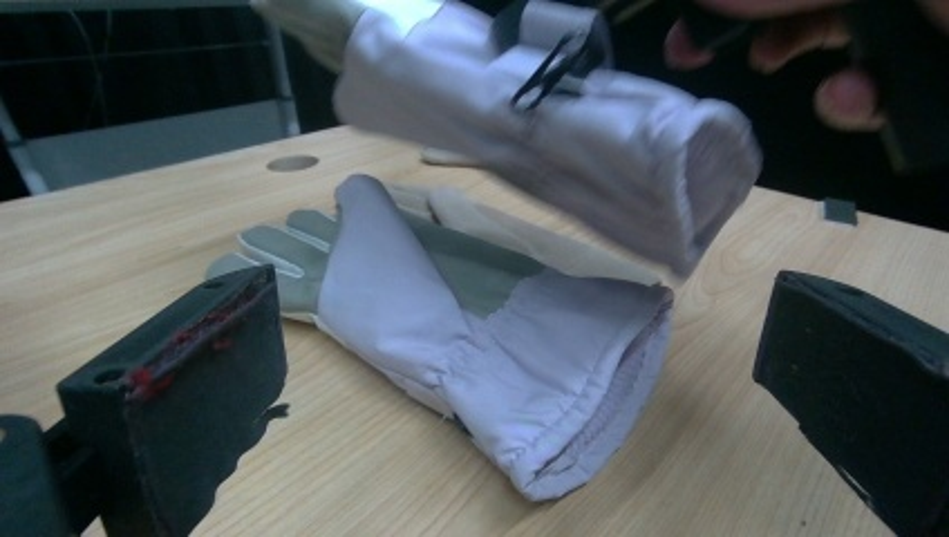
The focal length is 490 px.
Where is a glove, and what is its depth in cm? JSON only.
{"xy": [522, 347], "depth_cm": 19.4}
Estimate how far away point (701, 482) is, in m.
0.177
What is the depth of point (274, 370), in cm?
8.2
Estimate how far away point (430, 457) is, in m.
0.187
